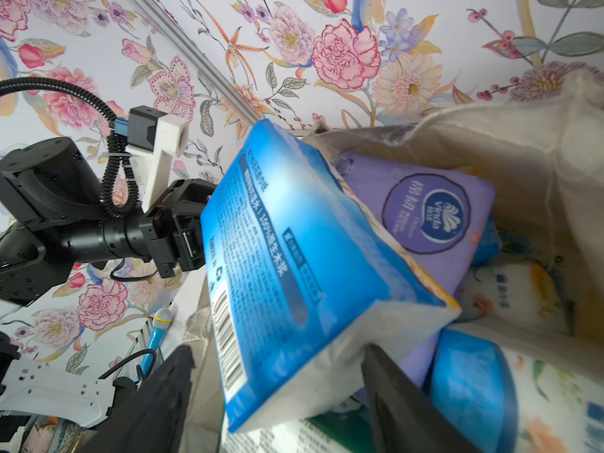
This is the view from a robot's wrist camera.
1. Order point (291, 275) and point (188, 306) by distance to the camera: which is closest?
point (291, 275)
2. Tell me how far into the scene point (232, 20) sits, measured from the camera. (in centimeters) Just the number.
53.9
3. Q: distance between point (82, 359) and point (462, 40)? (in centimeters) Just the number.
114.9
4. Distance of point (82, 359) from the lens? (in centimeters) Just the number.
72.7
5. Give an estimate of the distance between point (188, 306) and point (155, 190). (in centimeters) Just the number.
57.7
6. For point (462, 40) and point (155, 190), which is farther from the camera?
point (462, 40)
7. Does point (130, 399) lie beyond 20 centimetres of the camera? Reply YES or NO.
NO
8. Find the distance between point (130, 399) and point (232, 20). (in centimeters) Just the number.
67.8
